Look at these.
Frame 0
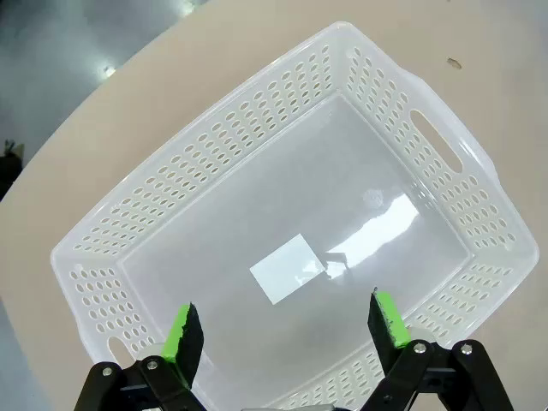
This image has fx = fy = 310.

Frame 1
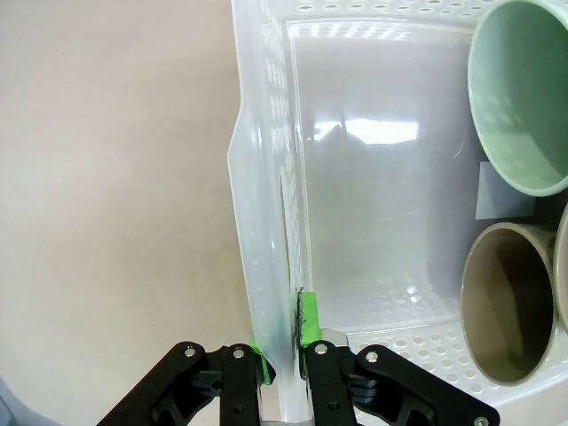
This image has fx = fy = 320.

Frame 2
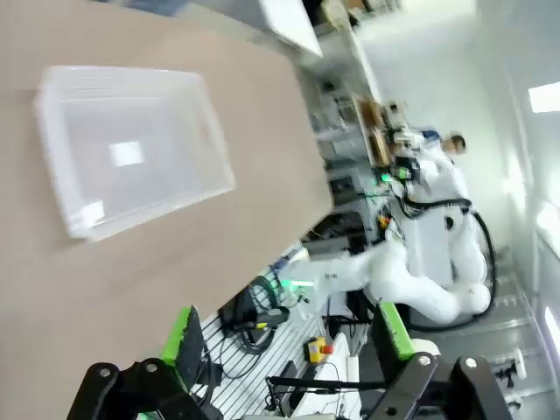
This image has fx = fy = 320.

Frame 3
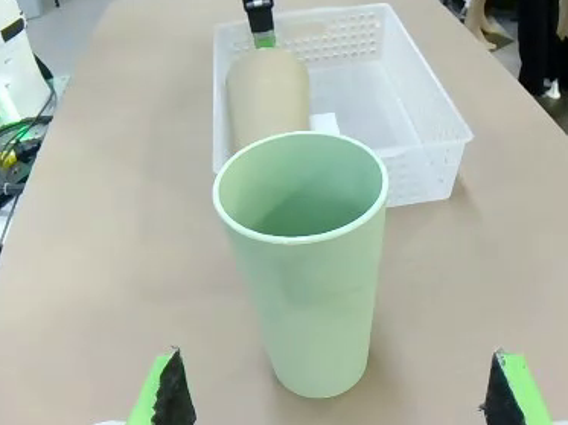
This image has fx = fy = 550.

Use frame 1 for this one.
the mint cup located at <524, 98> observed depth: 136mm
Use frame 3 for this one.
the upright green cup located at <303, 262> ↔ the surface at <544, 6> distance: 2105mm
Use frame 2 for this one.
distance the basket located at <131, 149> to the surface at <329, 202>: 781mm
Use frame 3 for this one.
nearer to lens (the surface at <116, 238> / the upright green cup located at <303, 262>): The upright green cup located at <303, 262>
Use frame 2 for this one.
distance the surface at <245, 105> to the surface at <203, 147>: 257mm
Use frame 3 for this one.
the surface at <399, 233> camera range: 459mm
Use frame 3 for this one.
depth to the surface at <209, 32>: 830mm
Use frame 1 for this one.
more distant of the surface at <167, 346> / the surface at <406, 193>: The surface at <167, 346>
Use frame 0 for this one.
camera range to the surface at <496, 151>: 226mm
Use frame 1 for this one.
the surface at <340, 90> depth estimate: 160mm
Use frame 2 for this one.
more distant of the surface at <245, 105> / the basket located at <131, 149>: The surface at <245, 105>
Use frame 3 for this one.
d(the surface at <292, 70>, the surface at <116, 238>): 224mm
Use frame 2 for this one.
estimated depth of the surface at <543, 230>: 2660mm
